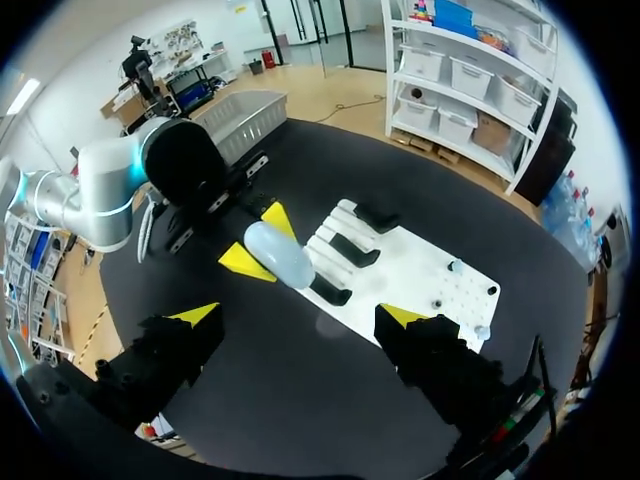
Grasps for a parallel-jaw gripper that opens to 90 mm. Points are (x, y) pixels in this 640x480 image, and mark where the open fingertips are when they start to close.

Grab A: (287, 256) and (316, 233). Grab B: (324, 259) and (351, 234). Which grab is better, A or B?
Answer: B

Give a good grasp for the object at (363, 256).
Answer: [[344, 272], [366, 241]]

